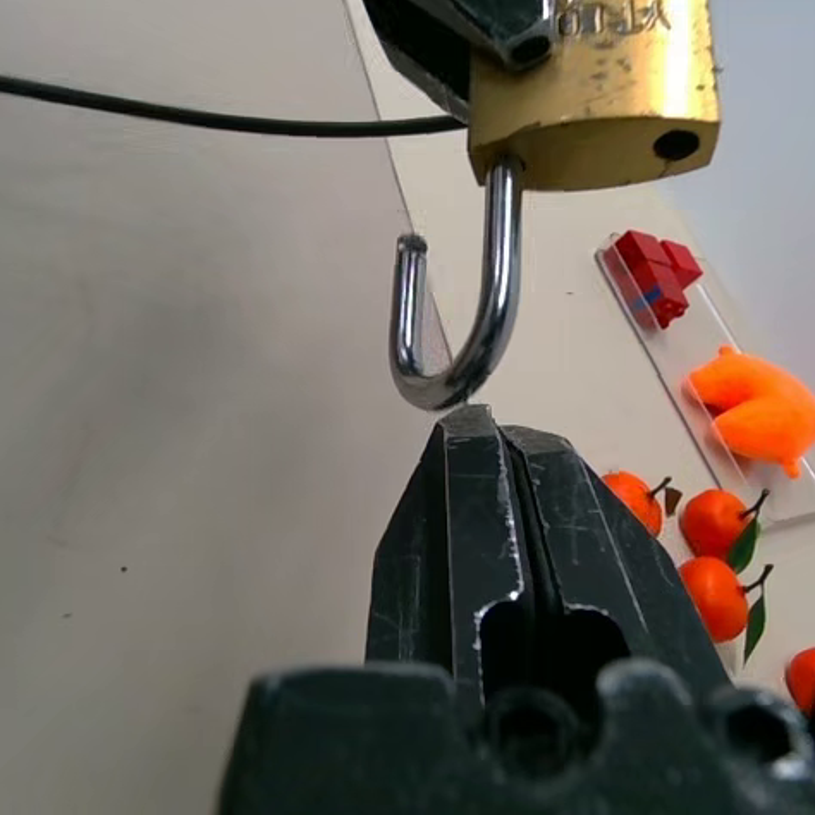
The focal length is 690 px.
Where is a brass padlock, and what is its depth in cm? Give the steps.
Location: (619, 109)
Edge pixels: (471, 90), (716, 90)
Span in the image = 716 - 471 = 245 px
Real span ≈ 3.4 cm
Distance from the camera = focal length * real span / span in the image = 690 * 3.4 / 245 = 9.6 cm
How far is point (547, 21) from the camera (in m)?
0.091
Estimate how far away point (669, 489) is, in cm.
42.4
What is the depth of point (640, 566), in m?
0.066
